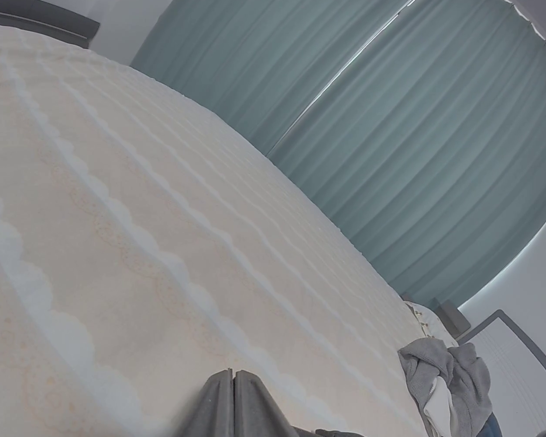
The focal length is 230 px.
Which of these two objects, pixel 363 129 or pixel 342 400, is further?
pixel 363 129

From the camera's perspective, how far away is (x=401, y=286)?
1.445 meters

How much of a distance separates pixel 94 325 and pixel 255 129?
162.6cm

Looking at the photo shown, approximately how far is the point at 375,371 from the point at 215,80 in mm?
1885

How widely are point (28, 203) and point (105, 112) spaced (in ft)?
0.721

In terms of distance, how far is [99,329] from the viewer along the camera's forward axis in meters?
0.069

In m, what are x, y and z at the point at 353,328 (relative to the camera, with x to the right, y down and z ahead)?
(0.115, 0.145, 0.283)

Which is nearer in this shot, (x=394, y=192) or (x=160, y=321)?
(x=160, y=321)

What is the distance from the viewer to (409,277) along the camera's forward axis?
4.679ft

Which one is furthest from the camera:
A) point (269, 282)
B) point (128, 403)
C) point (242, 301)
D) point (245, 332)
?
point (269, 282)

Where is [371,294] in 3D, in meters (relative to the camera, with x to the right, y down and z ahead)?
(0.263, 0.190, 0.559)

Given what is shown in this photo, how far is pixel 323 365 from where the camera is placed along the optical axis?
0.168 meters

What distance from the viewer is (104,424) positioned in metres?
0.043

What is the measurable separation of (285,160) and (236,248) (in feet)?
4.567

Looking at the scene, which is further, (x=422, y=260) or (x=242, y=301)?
(x=422, y=260)

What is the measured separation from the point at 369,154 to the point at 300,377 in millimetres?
1490

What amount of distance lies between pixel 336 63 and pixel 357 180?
77.5 centimetres

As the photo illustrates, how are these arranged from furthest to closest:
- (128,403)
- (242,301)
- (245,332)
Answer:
(242,301) → (245,332) → (128,403)

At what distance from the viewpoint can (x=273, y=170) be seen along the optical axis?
3.143 ft

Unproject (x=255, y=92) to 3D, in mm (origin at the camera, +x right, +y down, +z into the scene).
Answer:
(-97, -880, 1518)

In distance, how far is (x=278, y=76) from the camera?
1469mm

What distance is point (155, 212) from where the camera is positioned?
0.527ft

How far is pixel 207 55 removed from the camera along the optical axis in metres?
1.541
